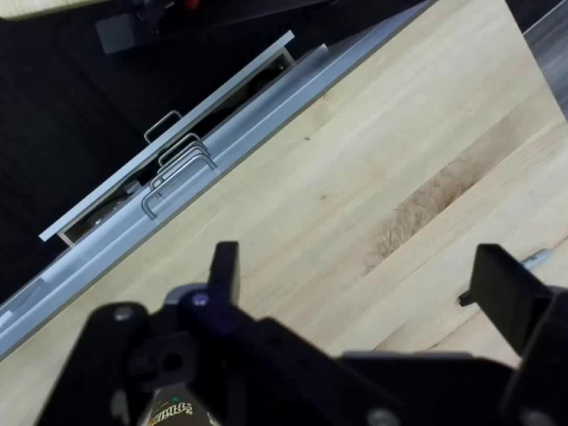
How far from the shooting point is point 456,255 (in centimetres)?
52.7

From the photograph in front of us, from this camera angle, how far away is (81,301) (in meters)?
0.443

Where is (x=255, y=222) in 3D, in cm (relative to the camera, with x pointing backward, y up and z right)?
(-46.4, -1.0, -3.0)

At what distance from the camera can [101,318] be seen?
0.104 metres

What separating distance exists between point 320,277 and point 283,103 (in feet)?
0.755

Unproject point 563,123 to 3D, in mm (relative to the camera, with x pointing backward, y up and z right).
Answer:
(-520, 106, 330)

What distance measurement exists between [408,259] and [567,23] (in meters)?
1.388

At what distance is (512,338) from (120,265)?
38.9 centimetres

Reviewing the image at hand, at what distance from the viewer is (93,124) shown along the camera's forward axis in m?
1.203

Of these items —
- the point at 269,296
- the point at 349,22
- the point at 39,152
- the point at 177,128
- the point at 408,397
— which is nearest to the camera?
the point at 408,397

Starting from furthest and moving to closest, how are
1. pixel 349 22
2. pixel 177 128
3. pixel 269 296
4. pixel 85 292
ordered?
pixel 349 22 → pixel 177 128 → pixel 269 296 → pixel 85 292

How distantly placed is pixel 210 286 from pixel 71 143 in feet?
4.073

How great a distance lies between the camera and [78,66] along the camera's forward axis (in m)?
1.161

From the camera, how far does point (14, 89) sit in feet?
3.749

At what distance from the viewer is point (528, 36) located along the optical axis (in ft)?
4.663

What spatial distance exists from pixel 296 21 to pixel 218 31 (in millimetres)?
226

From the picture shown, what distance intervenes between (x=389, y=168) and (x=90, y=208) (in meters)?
0.769

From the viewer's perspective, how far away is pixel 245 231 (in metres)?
0.464

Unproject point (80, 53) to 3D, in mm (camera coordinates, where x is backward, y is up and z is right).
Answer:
(-1154, 427, -544)

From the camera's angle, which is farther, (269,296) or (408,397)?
(269,296)

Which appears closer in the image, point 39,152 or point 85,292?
point 85,292

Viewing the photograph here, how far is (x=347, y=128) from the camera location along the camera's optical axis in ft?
1.519

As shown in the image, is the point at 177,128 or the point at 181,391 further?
the point at 177,128
